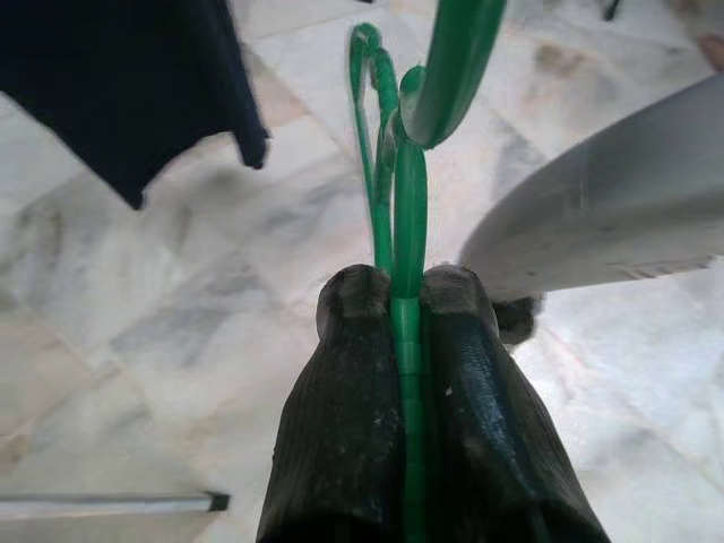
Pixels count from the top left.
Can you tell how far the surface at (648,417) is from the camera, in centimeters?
about 73.6 centimeters
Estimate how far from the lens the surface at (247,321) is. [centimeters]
about 78.7 centimeters
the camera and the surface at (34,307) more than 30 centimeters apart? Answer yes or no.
yes
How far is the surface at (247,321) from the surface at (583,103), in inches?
about 32.1 inches
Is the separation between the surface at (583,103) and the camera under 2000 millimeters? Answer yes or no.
yes
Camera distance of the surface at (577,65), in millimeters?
about 991 millimeters
